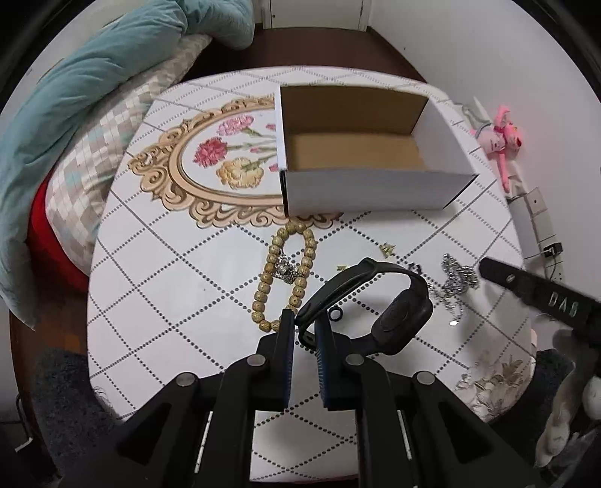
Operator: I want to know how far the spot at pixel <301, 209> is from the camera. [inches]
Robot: 8.1
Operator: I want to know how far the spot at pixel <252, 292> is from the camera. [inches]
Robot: 7.7
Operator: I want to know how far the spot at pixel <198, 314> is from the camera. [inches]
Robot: 7.4
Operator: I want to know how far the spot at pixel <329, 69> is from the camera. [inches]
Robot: 12.1
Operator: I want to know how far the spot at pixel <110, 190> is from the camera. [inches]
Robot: 8.9
